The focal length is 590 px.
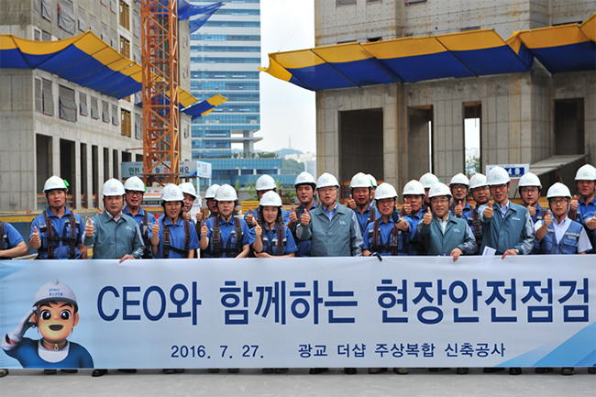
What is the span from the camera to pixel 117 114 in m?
56.9

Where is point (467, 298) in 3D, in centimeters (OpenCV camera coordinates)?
(193, 114, 677)

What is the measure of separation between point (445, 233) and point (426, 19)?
3106cm

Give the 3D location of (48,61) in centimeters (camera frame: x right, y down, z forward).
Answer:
(-1661, -908, 3938)

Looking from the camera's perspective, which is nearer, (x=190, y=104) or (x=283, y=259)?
(x=283, y=259)

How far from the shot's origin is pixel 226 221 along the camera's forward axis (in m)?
7.83

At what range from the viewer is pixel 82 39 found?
38.2 metres

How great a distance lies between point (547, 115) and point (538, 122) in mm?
1245

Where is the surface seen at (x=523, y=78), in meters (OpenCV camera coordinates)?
(12.63, -6.74, 33.25)

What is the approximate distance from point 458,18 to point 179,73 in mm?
45785

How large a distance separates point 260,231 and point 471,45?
26.4m

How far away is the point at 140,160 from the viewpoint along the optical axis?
6650 cm

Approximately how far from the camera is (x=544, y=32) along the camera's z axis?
29.7 metres

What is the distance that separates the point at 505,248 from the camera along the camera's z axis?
739 centimetres

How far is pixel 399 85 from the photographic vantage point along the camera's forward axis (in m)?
36.9

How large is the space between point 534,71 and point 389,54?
8332 mm

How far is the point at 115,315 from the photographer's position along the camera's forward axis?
6926 millimetres

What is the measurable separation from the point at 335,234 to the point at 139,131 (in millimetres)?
59590

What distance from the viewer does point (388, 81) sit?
36.3m

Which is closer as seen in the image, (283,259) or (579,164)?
(283,259)

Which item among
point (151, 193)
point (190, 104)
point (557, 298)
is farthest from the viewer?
point (190, 104)

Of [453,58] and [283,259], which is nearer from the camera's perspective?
[283,259]

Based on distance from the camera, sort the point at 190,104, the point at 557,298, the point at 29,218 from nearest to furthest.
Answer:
the point at 557,298
the point at 29,218
the point at 190,104
